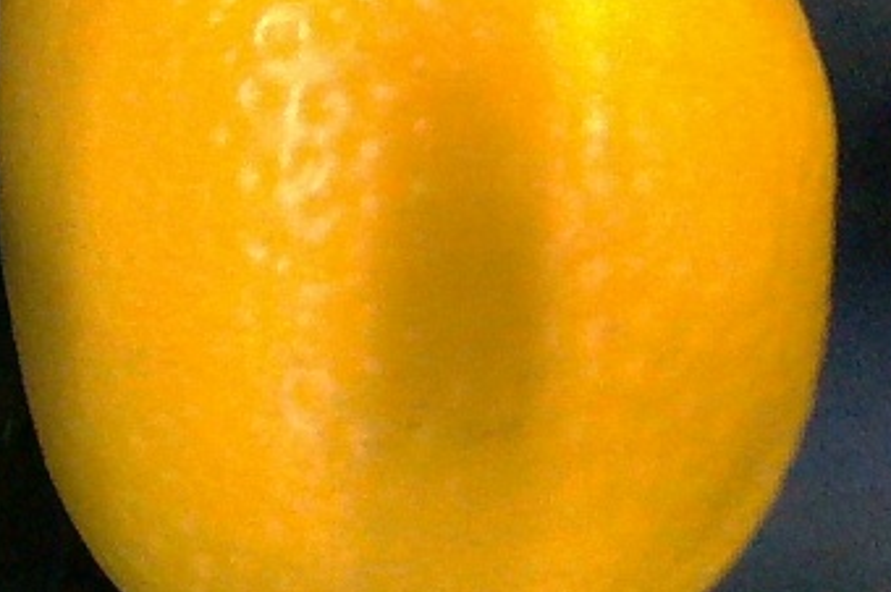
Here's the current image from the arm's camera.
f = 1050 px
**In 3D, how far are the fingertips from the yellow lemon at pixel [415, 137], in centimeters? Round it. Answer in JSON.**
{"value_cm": 5}

